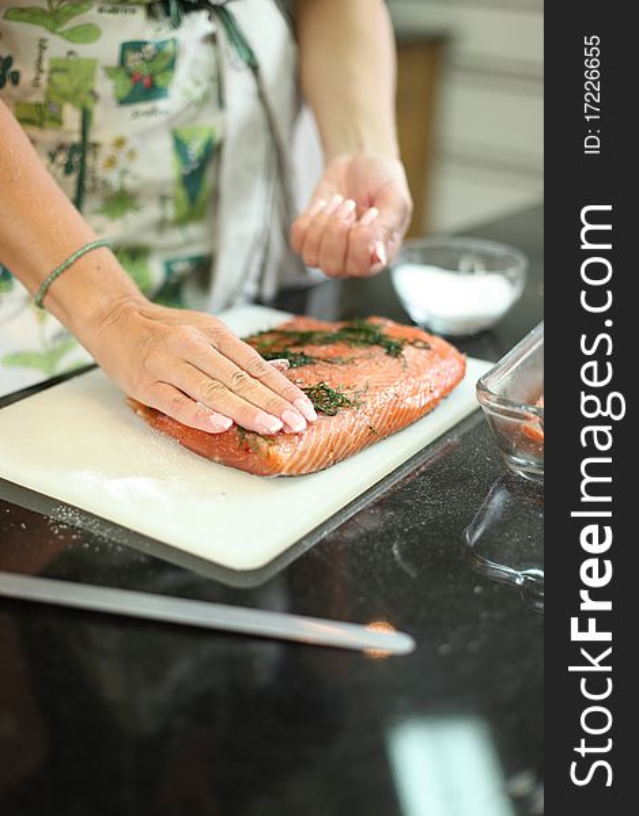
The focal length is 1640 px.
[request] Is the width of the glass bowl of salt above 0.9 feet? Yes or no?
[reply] No.
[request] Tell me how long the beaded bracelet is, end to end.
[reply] About 0.2 feet.
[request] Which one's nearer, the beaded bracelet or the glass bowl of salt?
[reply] The beaded bracelet.
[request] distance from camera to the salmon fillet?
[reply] About 3.9 feet.
